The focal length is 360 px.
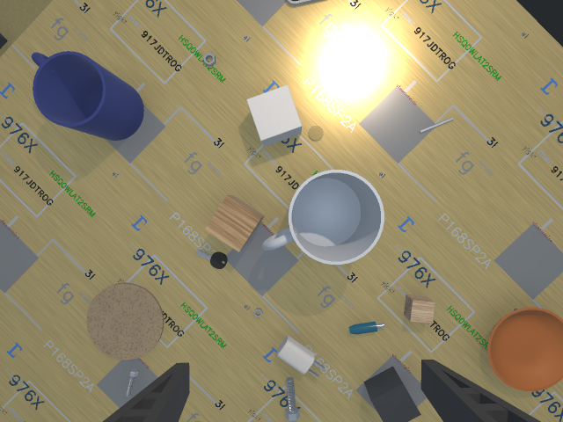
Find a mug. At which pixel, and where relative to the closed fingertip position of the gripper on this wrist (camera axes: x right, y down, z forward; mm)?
[332, 218], offset (55, -45, 327)

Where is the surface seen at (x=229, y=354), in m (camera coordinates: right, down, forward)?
(-0.067, 0.184, 0.463)

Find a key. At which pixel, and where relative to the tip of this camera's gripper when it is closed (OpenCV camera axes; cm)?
(215, 258), offset (-9.2, 0.6, 33.5)

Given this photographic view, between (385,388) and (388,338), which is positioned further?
(388,338)

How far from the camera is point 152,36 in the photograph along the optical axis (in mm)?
449

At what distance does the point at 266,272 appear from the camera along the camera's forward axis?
17.98 inches

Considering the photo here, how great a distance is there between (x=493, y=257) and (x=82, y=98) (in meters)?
0.540

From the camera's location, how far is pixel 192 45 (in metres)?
0.448

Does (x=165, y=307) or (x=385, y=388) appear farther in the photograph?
(x=165, y=307)

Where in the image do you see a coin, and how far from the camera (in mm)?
(316,133), 445 mm

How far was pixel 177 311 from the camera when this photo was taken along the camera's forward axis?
463mm

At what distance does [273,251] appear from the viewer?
0.455 m

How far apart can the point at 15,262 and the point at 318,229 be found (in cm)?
39.3

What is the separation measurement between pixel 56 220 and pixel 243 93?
0.287m

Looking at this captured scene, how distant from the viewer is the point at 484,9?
1.425ft

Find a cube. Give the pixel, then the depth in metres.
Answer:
(274, 115), 0.400 metres

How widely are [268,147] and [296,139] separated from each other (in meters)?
0.036

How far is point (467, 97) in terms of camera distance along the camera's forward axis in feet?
1.441

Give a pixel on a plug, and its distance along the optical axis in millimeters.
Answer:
[297, 356], 435 millimeters

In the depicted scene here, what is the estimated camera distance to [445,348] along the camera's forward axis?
0.453m

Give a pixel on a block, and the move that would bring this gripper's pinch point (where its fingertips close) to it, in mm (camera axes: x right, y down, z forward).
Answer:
(234, 222), offset (-61, -41, 289)

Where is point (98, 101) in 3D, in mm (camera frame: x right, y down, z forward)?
(-227, -136, 451)
